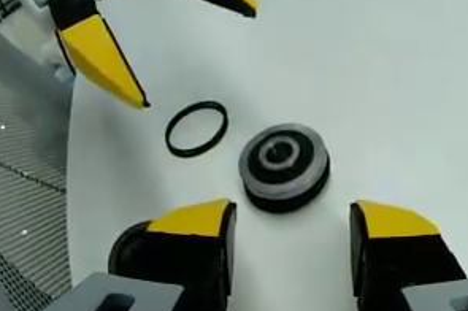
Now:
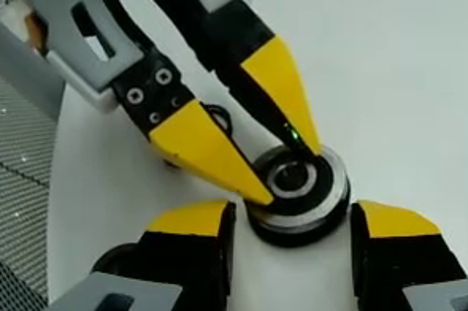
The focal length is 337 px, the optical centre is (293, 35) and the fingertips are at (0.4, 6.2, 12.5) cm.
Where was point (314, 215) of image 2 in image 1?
[299, 182]
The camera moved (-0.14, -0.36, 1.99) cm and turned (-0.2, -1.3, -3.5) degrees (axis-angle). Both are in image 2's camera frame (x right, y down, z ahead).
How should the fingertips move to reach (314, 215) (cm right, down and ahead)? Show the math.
Match in image 1: (299, 182)
Lens distortion: too large to triangulate
Depth ≈ 10.6 cm
Right of the camera ≈ 0.7 cm
Down from the camera ≈ 6.3 cm
From the fingertips = (right, down, depth) - fingertips = (0.7, 6.3, 10.6) - (0.4, 6.2, 12.5) = (0.3, 0.1, -1.9) cm
Between the fingers? yes
